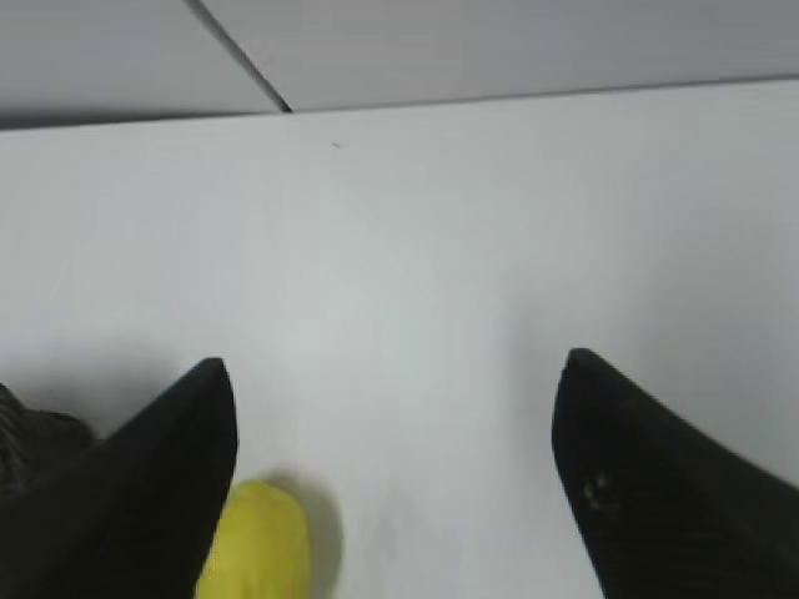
### The lemon seen at (x=256, y=549): nearer than 18 inches to the end effector's fingertips? (yes/no)
Yes.

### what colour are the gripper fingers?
black

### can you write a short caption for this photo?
a robot gripper reaches over a plain white surface with a rounded yellow object near its left finger.

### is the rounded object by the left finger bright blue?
no, it's yellow

